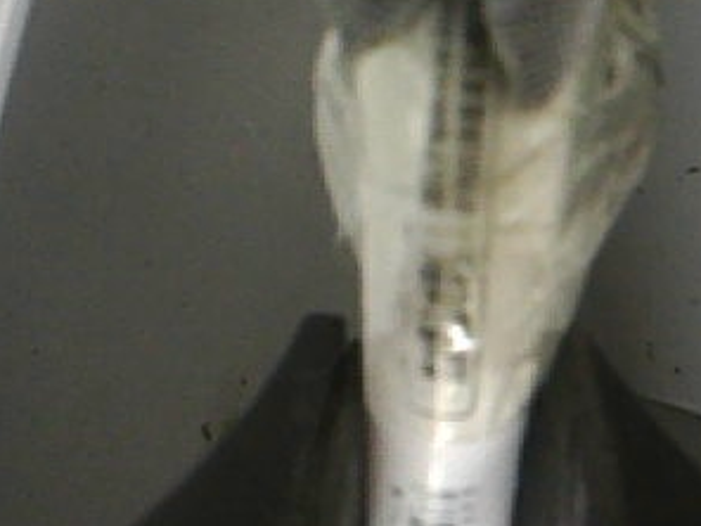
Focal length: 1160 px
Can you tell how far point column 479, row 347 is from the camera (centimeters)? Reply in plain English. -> In this image, the depth of point column 479, row 347 is roughly 9.4 cm.
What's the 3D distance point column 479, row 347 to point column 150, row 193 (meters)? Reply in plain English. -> Between point column 479, row 347 and point column 150, row 193, the distance is 0.920 m.
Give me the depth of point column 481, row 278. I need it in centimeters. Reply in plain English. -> In this image, the depth of point column 481, row 278 is roughly 8.9 cm.
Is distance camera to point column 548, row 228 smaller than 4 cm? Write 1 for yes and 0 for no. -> 0
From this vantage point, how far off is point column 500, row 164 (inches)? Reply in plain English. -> The distance between the lens and point column 500, row 164 is 3.2 in.
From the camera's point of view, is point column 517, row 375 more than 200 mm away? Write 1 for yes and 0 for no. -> 0
